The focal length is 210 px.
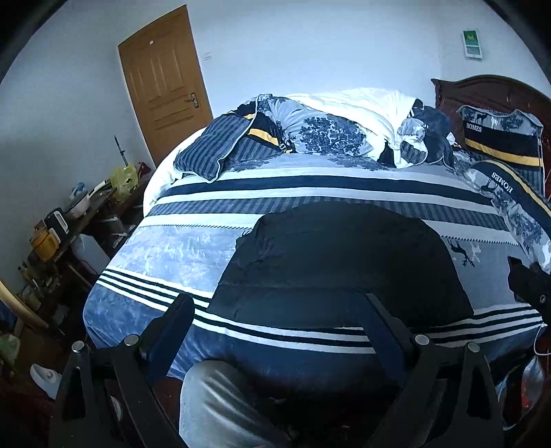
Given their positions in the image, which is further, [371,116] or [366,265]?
[371,116]

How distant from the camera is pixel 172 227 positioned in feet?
2.424

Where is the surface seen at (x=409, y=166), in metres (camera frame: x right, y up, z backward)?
(0.641, 0.334, -0.814)

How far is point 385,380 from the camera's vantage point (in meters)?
0.283

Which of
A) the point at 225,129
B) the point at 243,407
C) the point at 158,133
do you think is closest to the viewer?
the point at 243,407

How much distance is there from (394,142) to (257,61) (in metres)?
1.569

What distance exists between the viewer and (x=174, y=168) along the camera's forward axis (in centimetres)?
107.2

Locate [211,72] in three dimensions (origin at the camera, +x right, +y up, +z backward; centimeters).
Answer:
(-62.7, 166.6, -158.8)

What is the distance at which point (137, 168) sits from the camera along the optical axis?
2.062 m

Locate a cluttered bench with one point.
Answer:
(69, 224)

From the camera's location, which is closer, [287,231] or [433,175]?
[287,231]

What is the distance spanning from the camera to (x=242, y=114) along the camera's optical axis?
1061 mm

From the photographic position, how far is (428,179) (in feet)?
2.371

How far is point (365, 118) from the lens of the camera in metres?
0.843

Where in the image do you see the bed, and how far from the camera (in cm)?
(155, 275), 55.4 cm

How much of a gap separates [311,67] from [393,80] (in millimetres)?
826

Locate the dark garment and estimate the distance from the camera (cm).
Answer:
(344, 261), 40.9 cm

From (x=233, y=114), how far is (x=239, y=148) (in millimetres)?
251

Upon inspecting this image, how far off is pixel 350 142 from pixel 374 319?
3.306ft

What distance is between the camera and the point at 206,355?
14.81 inches
